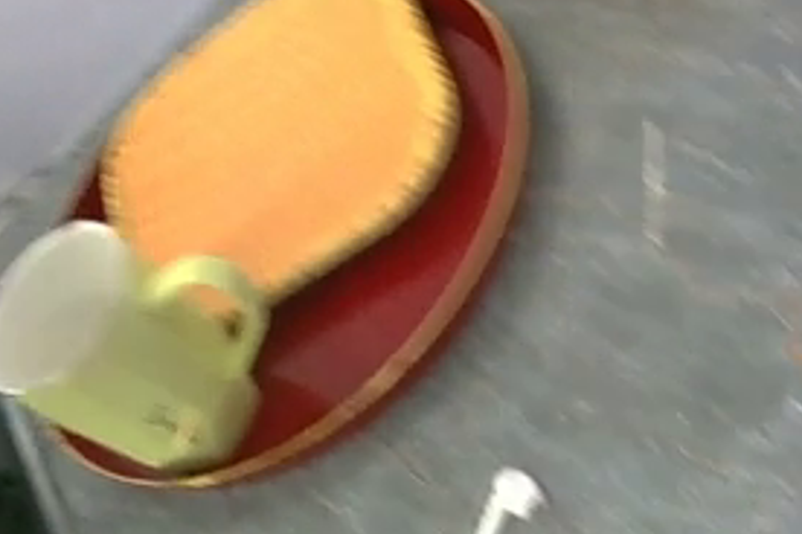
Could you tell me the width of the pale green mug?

82 millimeters

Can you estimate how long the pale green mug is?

126 millimeters

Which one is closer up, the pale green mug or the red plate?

The pale green mug

